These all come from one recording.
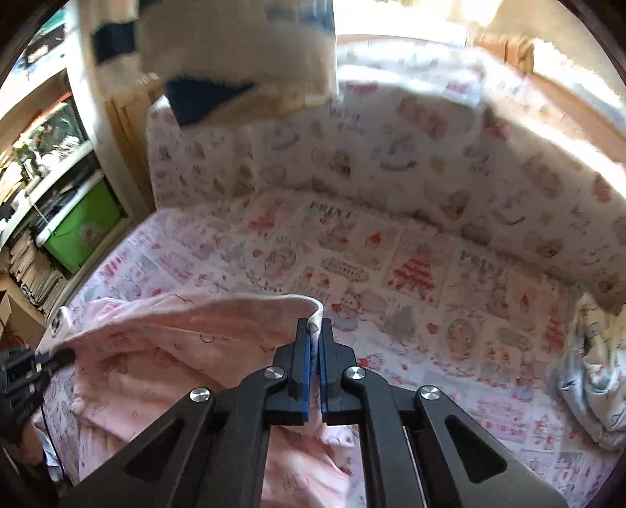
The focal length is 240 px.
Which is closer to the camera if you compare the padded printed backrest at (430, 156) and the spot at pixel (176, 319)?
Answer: The spot at pixel (176, 319)
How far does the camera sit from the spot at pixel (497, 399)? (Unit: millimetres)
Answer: ~118 mm
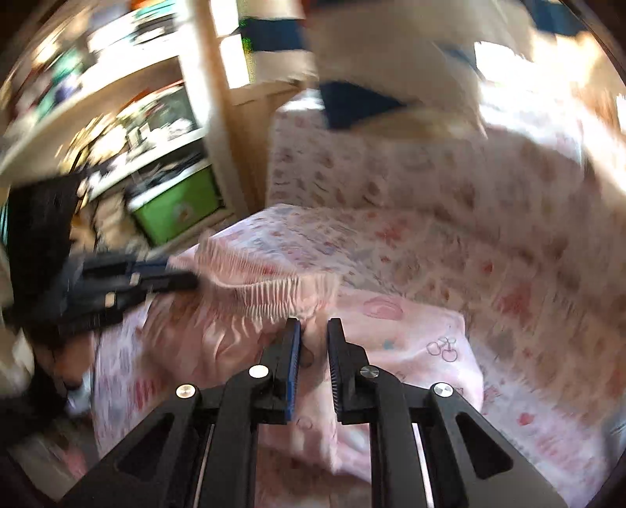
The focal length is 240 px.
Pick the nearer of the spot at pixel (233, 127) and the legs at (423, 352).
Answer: The legs at (423, 352)
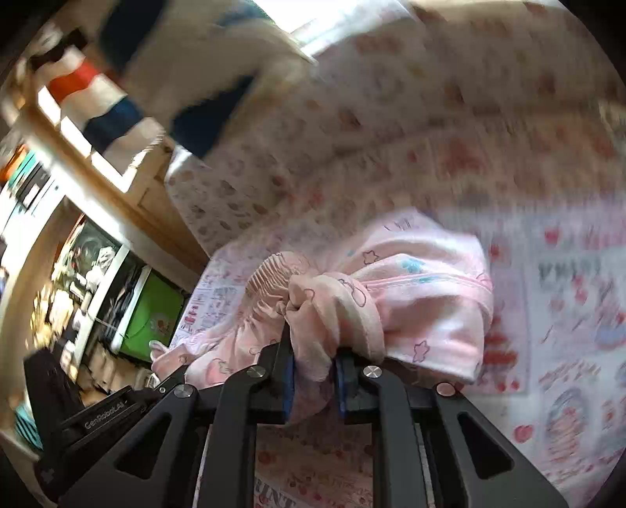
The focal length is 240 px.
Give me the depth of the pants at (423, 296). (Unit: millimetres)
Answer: ~89 mm
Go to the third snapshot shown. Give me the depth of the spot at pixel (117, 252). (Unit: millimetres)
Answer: ~817 mm
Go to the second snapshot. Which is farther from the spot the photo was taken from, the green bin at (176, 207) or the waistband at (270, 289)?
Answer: The green bin
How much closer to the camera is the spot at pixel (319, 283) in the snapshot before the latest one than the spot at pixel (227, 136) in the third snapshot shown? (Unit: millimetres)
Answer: 95 mm
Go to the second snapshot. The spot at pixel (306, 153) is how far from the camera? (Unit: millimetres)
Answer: ~426 mm
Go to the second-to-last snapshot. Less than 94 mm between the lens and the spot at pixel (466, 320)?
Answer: No
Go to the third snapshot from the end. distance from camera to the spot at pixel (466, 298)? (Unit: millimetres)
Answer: ~178 mm
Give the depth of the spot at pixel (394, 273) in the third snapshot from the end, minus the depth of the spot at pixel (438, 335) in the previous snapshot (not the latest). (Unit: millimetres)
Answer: 63 mm
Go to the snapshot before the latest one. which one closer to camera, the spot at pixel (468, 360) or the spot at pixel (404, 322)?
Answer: The spot at pixel (468, 360)
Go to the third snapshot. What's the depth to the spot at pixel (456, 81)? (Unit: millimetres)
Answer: ~149 mm
